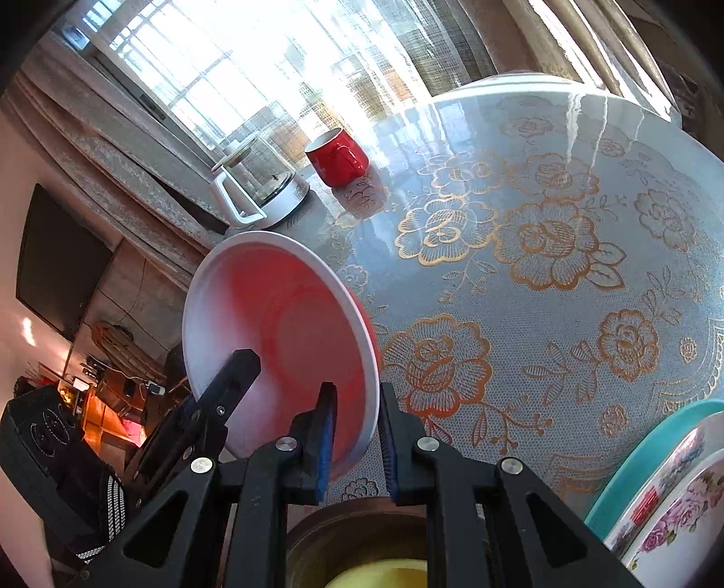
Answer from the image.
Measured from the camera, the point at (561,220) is 20.2 cm away.
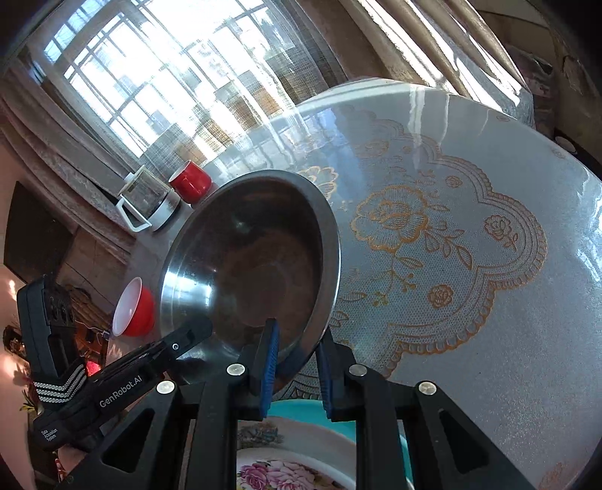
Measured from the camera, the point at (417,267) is 18.3 cm away.
